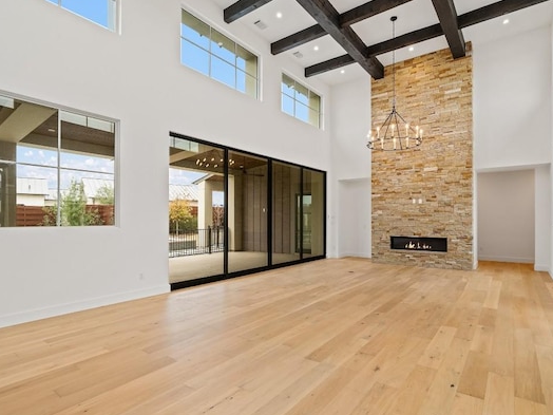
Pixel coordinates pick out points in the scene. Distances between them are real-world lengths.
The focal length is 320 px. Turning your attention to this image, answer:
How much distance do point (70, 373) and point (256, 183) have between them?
518cm

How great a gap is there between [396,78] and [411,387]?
795cm

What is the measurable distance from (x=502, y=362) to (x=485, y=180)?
780 cm

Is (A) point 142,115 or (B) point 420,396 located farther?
(A) point 142,115

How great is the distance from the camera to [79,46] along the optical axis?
4.24m

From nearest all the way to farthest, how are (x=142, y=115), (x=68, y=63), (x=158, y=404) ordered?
(x=158, y=404) → (x=68, y=63) → (x=142, y=115)

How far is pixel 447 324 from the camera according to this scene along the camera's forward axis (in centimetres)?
347

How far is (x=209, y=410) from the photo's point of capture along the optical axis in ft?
6.57

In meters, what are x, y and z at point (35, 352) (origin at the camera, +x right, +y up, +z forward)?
(-2.16, -1.30, 2.98)

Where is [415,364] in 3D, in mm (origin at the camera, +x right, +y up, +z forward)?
(1143, -1290, 2533)

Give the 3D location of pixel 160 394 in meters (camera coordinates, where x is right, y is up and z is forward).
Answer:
(-0.78, -1.27, 2.20)

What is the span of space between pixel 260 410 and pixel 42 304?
10.8 feet

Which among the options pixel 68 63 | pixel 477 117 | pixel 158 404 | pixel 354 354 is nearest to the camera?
pixel 158 404

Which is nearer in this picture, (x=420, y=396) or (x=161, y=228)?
(x=420, y=396)

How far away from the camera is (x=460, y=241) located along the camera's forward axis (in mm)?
7141

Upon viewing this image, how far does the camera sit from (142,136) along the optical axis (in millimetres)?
4956

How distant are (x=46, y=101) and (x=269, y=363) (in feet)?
13.2

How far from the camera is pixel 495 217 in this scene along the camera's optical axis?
859cm

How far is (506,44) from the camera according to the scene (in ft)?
22.5

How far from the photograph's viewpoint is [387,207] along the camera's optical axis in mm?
8245

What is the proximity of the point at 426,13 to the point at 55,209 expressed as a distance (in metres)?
7.24

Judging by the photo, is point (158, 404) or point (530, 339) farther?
point (530, 339)

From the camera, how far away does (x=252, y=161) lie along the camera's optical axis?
7.10m
